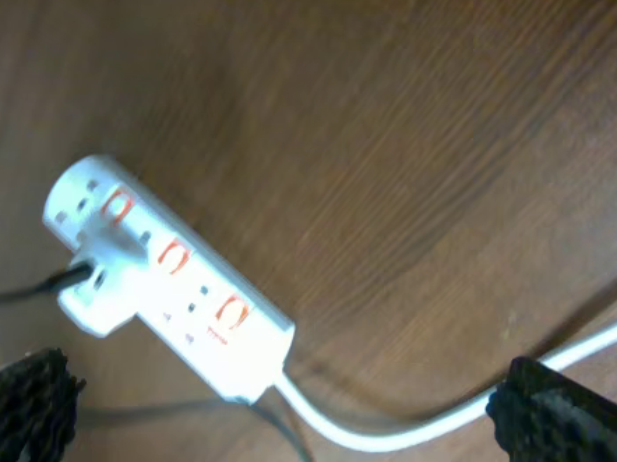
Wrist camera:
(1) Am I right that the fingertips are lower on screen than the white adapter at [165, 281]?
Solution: Yes
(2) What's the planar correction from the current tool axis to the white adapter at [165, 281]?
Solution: Left: 8.5cm / down: 9.9cm
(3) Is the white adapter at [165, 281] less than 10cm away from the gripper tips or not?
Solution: No
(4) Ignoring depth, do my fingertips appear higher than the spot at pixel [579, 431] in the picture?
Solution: Yes
